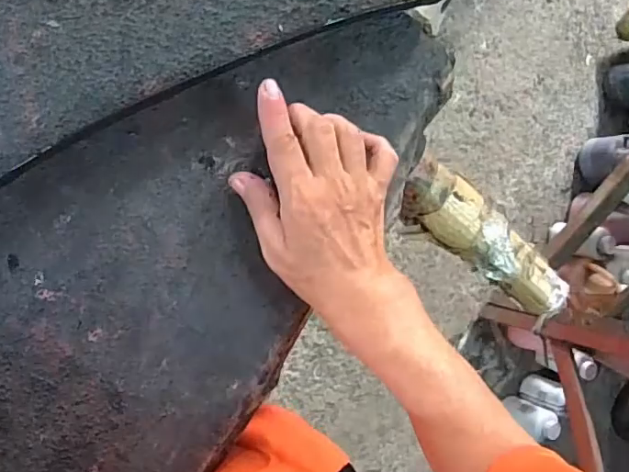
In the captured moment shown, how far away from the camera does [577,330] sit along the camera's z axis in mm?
1169

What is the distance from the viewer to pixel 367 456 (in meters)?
1.373

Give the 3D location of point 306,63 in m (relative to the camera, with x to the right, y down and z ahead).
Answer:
(-0.005, -0.133, 0.422)

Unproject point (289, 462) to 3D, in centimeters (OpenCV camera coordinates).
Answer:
(-1.8, 19.0, 44.9)

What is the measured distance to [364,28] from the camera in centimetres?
43.5

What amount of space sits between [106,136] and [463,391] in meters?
0.308

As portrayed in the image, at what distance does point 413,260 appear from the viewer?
1378mm

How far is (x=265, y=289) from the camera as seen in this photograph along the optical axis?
1.376 feet

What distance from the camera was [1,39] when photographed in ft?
1.152

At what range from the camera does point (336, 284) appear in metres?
0.377

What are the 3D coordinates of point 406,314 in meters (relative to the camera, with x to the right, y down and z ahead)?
(0.063, 0.053, 0.382)

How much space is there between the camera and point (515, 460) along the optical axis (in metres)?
0.338

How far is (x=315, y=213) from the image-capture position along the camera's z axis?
373 millimetres
